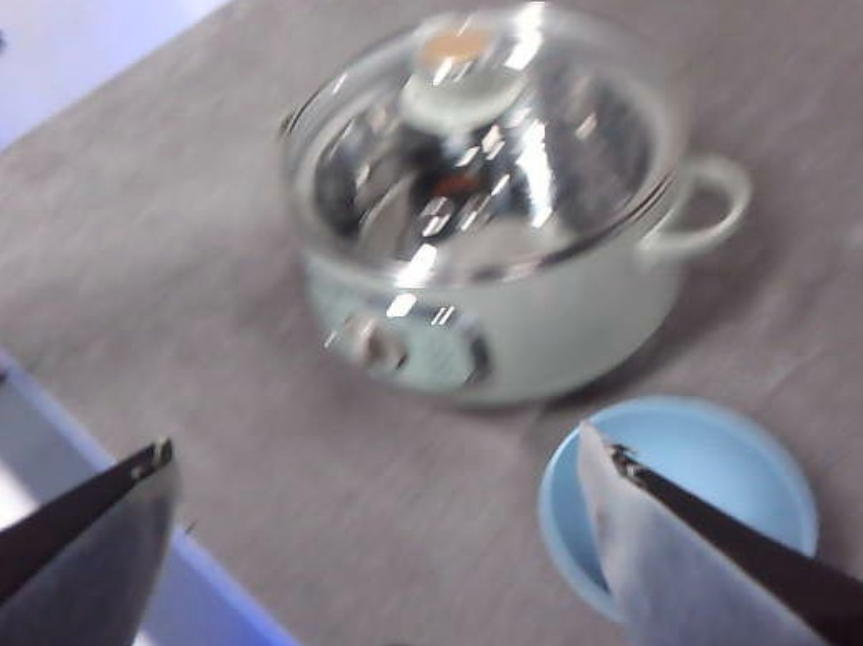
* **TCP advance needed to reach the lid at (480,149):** 42 cm
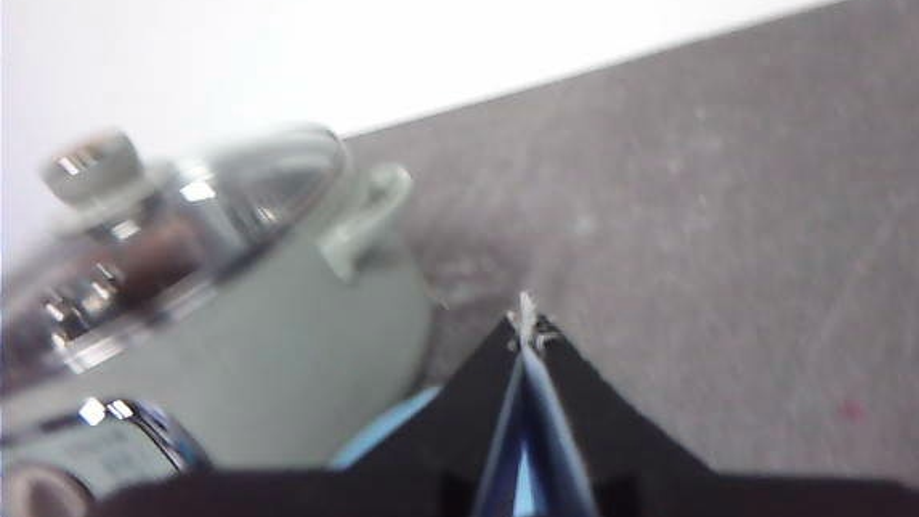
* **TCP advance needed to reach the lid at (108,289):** 28 cm
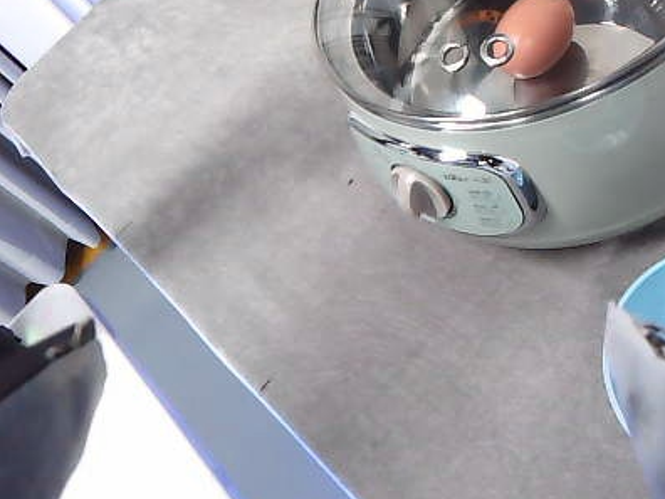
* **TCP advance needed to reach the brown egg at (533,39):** 33 cm
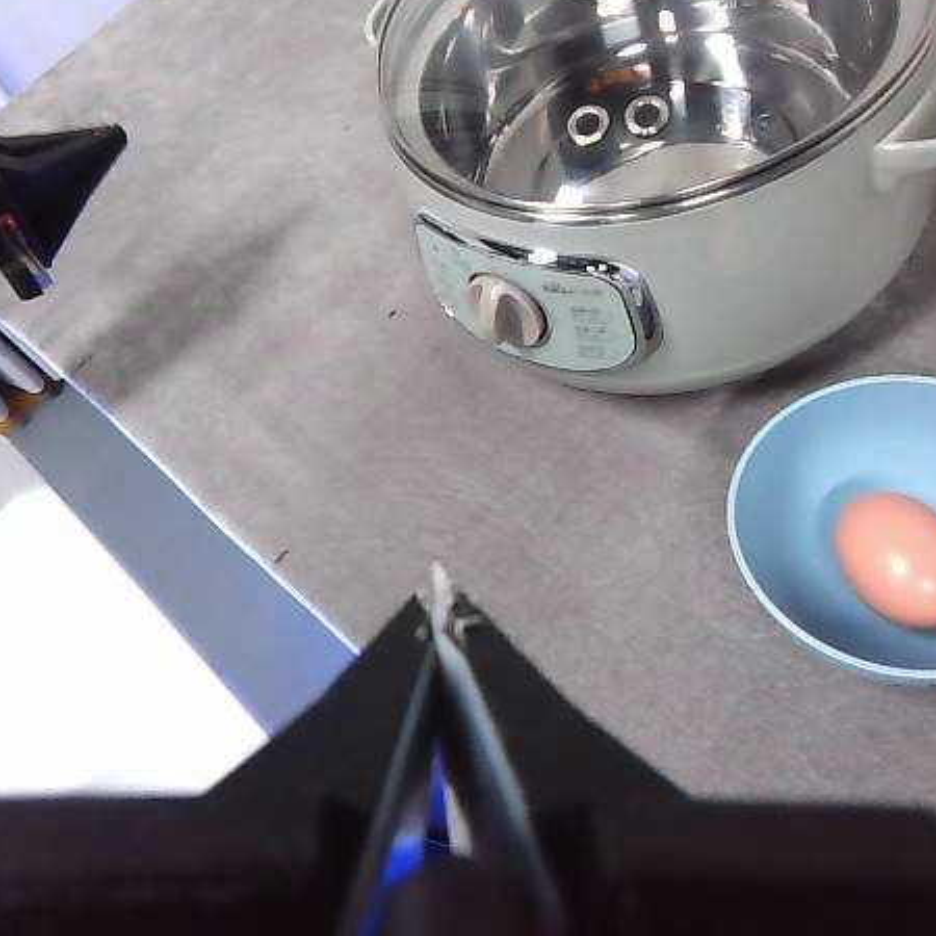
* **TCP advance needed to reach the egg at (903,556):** 20 cm
